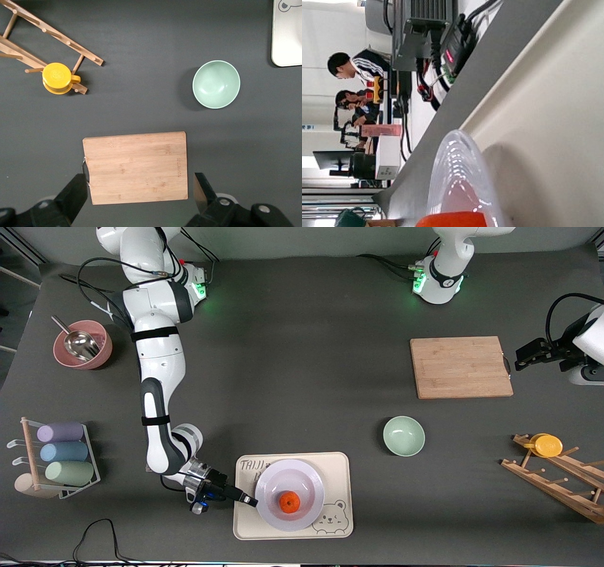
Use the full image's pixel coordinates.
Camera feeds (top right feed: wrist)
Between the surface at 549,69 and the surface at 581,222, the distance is 8 centimetres.
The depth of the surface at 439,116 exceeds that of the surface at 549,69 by 31 centimetres.
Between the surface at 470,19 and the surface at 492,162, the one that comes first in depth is the surface at 492,162.
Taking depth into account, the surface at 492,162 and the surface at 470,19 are 15 centimetres apart.
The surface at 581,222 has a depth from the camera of 16 centimetres.
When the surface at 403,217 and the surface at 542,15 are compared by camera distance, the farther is the surface at 403,217.
